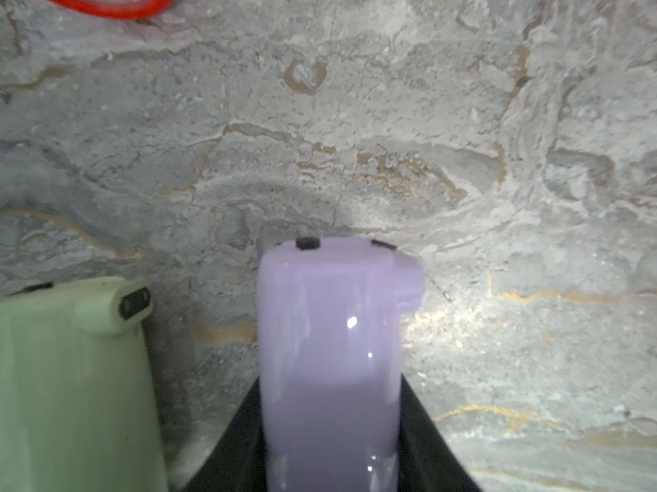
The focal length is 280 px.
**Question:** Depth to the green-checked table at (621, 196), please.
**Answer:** The camera can't see the green-checked table from here.

**Question:** Any marbled table in view? Write 1 for yes and 0 for no.
**Answer:** 1

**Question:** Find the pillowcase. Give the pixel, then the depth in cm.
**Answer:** The camera can't see the pillowcase from here.

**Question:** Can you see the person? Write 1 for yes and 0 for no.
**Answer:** 0

